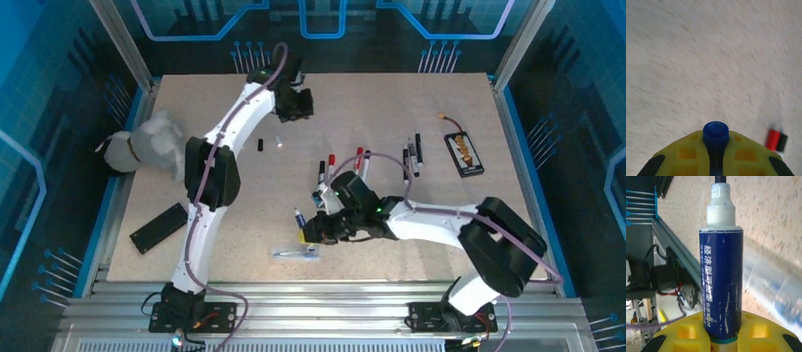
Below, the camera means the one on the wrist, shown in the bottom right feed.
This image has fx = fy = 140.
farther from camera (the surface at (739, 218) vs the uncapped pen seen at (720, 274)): surface at (739, 218)
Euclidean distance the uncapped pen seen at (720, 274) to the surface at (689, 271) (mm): 277
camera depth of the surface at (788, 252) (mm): 130
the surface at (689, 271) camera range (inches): 12.9
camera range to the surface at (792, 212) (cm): 12.2
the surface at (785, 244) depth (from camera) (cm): 13.2
